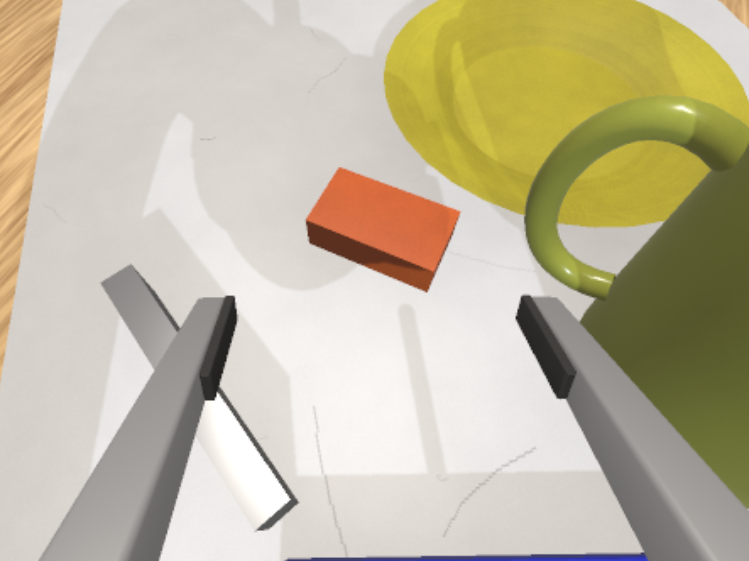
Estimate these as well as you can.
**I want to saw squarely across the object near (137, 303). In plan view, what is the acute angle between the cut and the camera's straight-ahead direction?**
about 49°

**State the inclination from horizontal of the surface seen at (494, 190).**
about 24°

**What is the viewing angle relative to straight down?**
about 27°

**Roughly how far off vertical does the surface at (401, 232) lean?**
about 90°

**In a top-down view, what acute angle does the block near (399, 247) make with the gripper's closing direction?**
about 27°

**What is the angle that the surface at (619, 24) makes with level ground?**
about 25°

